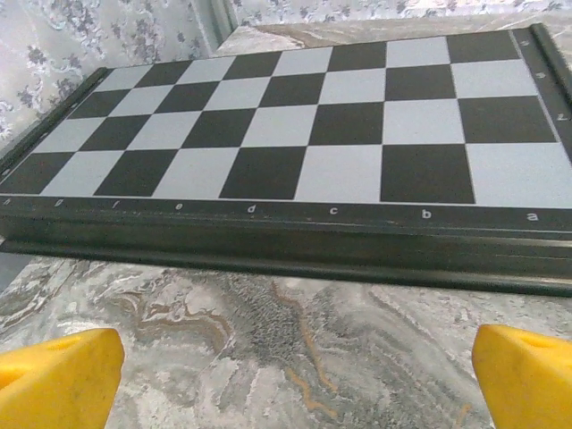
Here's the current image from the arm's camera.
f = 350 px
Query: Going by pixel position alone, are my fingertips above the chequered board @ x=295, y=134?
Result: no
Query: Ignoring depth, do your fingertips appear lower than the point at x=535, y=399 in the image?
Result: no
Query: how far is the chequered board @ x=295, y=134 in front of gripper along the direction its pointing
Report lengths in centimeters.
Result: 13.3 centimeters
